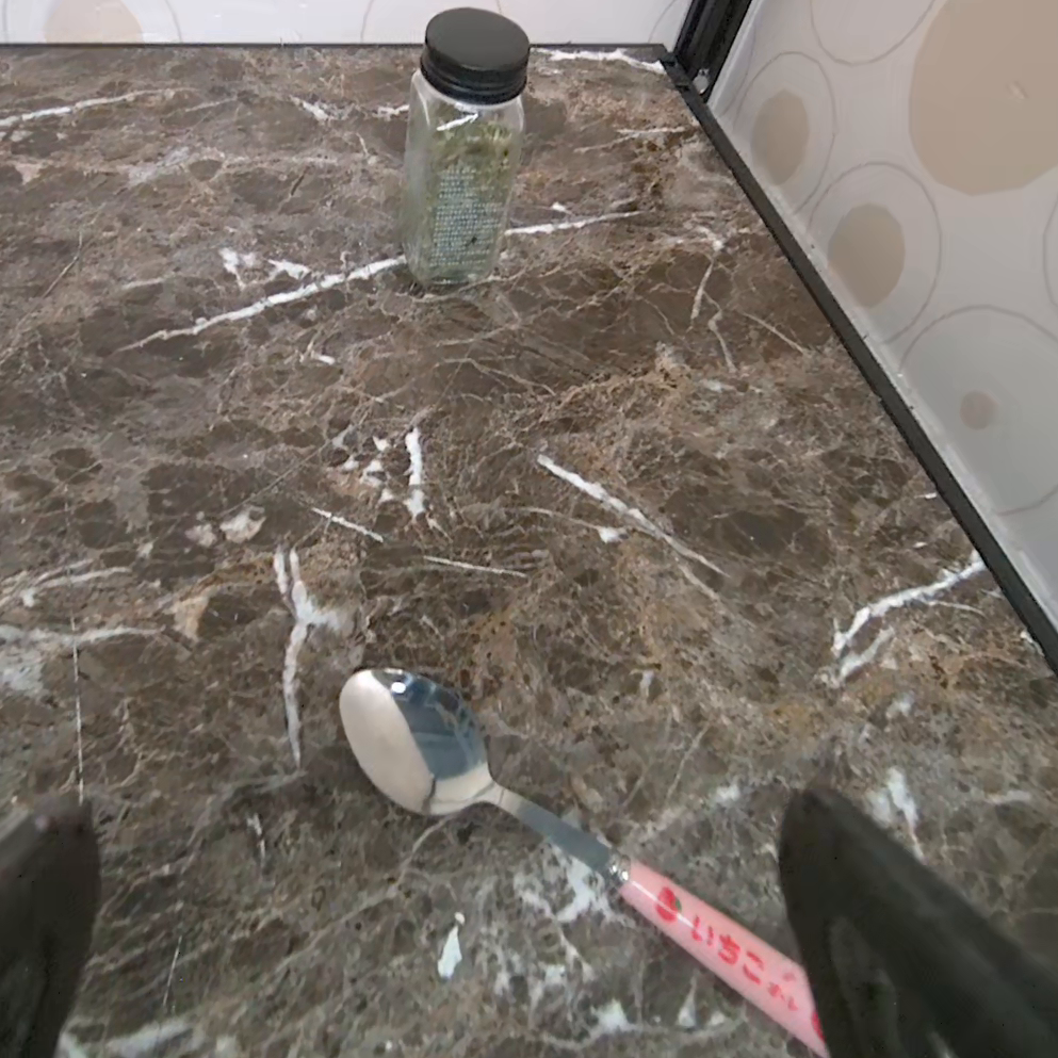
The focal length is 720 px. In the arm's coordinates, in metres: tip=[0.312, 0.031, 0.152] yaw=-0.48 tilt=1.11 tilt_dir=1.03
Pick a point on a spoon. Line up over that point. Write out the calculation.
Spoon: at (411, 726)
Going straight down, the gripper lands at: (385, 924)
Gap right in the image ≈ 0.006 m
Gap up in the image ≈ 0.048 m
Image right, in the arm's axes = (cos(yaw), sin(yaw)) = (cos(-0.48), sin(-0.48)) = (0.887, -0.462)
Image up, in the arm's axes = (-sin(yaw), cos(yaw)) = (0.462, 0.887)
Move = gap right × image right + gap up × image up = 0.006 × (0.887, -0.462) + 0.048 × (0.462, 0.887) = (0.027, 0.040) m
Target = tip + move = (0.312, 0.031) + (0.027, 0.040) = (0.339, 0.071) m
Length of the move = √(0.027² + 0.040²) = 0.048 m
Lined up before moving (within 0.02 m)? 0.048 ≥ 0.02, so no
